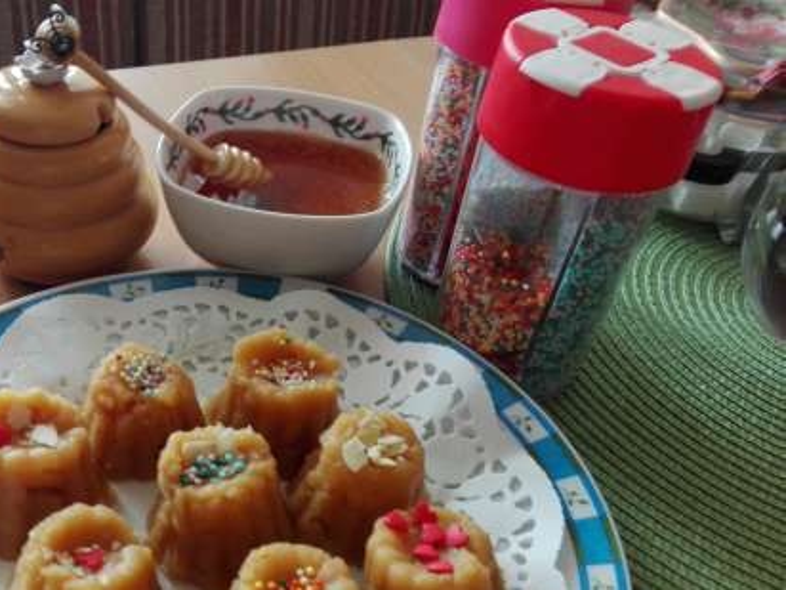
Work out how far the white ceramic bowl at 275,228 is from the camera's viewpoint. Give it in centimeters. Estimated at 58.8 cm.
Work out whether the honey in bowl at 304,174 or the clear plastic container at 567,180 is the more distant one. The honey in bowl is farther.
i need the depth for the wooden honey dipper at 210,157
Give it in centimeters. 60.8 cm, roughly.
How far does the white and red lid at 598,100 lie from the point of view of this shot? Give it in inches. It's roughly 20.2 in from the lens.
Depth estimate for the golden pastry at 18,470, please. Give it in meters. Roughly 0.522 m from the viewpoint.
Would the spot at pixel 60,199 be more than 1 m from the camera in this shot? nope
